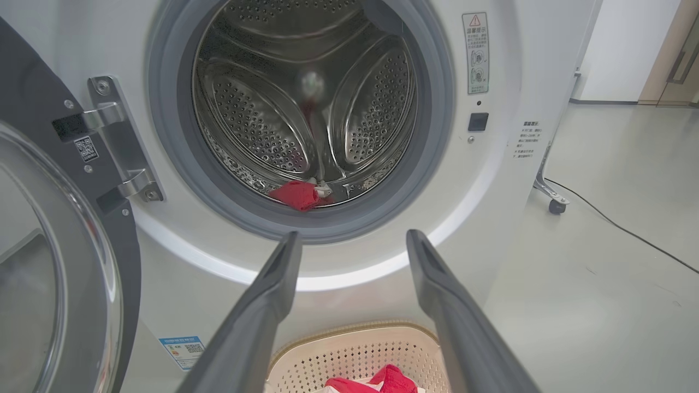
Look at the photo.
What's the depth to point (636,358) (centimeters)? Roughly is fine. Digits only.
62
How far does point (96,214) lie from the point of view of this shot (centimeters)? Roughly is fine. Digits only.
22
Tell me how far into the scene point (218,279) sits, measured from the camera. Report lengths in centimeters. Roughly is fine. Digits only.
37
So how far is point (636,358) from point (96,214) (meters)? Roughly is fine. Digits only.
1.08
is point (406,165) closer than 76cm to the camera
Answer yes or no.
Yes.
